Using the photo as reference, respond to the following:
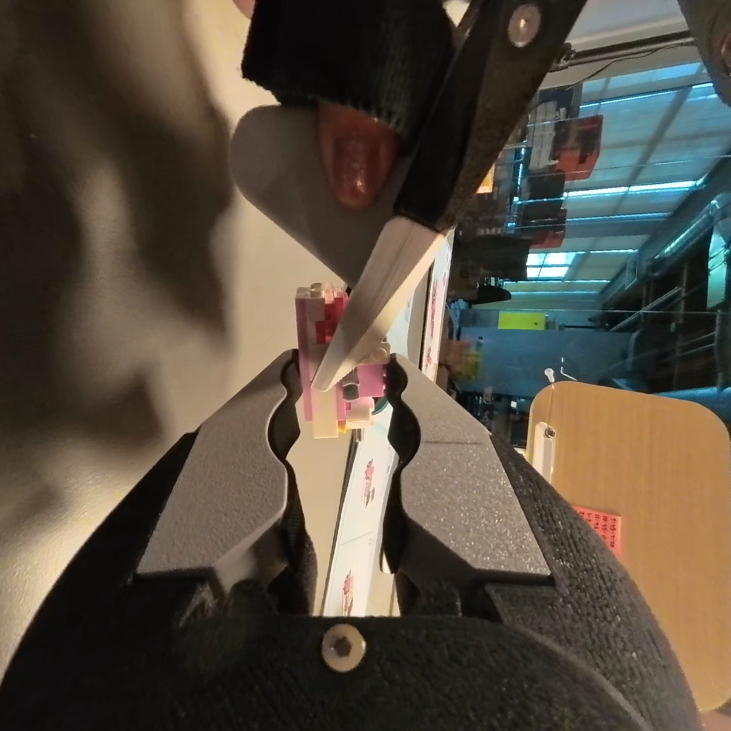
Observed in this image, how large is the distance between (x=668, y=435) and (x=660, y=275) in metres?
5.904

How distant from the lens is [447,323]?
3404mm

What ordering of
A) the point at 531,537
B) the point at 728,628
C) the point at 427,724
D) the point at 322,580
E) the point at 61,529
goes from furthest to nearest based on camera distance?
the point at 728,628 → the point at 322,580 → the point at 61,529 → the point at 531,537 → the point at 427,724

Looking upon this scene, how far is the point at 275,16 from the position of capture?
0.283 ft

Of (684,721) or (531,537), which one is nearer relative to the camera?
(684,721)

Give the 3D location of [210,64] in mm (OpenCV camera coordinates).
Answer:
(-52, -100, 129)

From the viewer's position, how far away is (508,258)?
3815 mm

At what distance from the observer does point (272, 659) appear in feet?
0.150

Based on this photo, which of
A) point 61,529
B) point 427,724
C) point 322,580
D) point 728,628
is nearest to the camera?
point 427,724

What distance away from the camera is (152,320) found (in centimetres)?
11.2

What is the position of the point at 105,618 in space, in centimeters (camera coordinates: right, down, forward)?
(-4.0, 3.9, 5.2)

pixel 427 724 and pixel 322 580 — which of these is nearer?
pixel 427 724

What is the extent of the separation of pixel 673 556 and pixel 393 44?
578 mm

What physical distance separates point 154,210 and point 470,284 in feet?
15.486

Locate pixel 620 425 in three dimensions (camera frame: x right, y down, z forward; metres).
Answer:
(0.318, 0.078, 0.480)

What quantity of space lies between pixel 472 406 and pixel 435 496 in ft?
16.040

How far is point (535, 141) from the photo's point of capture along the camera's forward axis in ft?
11.354

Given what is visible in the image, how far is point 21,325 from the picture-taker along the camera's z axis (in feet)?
0.262

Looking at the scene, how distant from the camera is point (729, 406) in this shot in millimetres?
3565

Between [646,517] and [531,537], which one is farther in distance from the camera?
[646,517]

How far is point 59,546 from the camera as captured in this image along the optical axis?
8.8 centimetres

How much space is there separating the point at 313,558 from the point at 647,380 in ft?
19.673

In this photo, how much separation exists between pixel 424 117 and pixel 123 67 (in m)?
0.081
